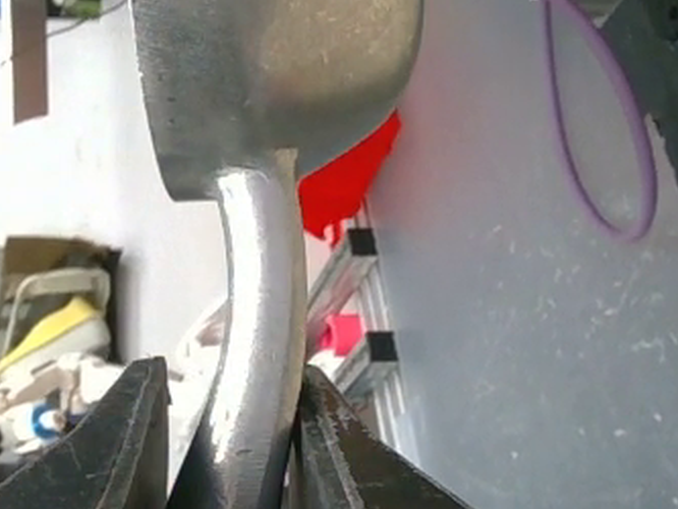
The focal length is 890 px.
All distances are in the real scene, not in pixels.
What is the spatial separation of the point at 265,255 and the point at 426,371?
2.098 feet

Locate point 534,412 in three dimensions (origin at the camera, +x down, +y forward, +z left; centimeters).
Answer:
(10.3, 59.0, -12.5)

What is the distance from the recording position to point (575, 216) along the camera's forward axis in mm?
542

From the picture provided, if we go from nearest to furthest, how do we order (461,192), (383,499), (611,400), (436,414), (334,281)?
(383,499) → (611,400) → (461,192) → (436,414) → (334,281)

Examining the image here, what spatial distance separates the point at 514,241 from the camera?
61.4 cm

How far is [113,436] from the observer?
0.100 meters

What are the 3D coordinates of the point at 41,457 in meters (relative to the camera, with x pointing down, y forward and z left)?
(0.022, 0.095, 0.033)

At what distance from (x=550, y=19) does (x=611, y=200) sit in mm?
130

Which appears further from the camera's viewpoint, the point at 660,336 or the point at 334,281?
the point at 334,281

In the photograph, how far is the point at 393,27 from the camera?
0.420ft

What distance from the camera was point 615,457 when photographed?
509 millimetres

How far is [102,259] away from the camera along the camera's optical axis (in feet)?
8.449

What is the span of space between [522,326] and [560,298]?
51mm

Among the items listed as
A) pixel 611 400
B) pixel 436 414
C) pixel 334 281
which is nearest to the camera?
pixel 611 400

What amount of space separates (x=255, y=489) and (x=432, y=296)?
63.0cm

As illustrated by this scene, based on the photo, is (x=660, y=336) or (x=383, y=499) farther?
(x=660, y=336)

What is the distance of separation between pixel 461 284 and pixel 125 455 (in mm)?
603

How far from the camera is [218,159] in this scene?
126 mm

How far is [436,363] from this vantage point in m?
0.733

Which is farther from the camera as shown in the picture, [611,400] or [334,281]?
[334,281]

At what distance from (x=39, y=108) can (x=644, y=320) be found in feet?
3.410

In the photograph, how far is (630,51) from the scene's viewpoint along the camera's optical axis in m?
0.489

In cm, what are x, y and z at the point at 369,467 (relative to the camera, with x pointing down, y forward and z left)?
(2.3, 9.5, -0.3)
